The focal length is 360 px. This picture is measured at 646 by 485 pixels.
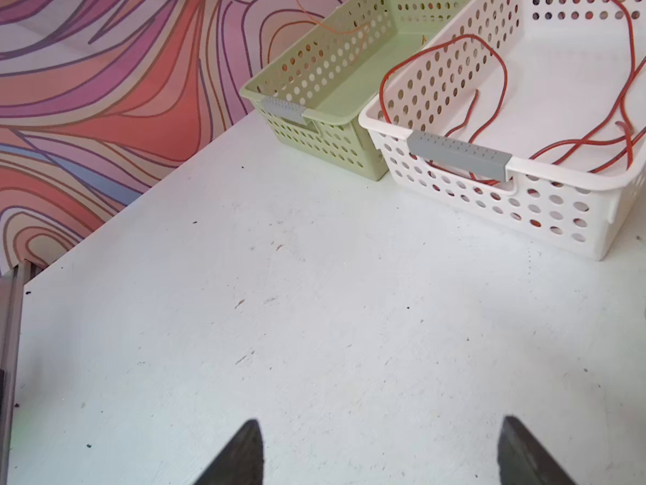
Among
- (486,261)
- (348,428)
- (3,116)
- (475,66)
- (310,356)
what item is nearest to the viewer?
(348,428)

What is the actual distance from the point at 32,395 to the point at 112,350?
9.5 centimetres

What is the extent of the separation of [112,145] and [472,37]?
549 millimetres

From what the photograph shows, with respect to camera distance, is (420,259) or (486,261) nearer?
(486,261)

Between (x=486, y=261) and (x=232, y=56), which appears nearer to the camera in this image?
(x=486, y=261)

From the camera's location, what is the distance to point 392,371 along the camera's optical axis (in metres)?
0.254

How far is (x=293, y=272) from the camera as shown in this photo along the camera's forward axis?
1.172 ft

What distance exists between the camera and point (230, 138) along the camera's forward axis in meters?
0.589

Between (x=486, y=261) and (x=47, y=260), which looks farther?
(x=47, y=260)

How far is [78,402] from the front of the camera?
38.3 cm

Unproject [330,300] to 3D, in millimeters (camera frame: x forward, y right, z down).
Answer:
(317, 8, 46)

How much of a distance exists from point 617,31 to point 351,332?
39.9cm

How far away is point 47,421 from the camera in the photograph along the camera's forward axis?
38.7cm

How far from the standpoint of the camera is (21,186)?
23.22 inches

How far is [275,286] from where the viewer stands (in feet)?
1.170

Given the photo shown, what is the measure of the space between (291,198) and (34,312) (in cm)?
36.0

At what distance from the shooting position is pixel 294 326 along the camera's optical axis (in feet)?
1.044

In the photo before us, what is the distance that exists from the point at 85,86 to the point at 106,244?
21.7cm

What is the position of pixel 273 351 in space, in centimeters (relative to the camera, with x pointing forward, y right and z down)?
(31.3, -3.9, 8.4)

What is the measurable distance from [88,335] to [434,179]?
1.312ft

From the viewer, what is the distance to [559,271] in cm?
23.8

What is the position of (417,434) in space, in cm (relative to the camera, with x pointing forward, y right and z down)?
(22.4, 6.0, 11.2)

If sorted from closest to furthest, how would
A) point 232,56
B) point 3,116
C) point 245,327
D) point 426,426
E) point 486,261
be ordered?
point 426,426 < point 486,261 < point 245,327 < point 3,116 < point 232,56
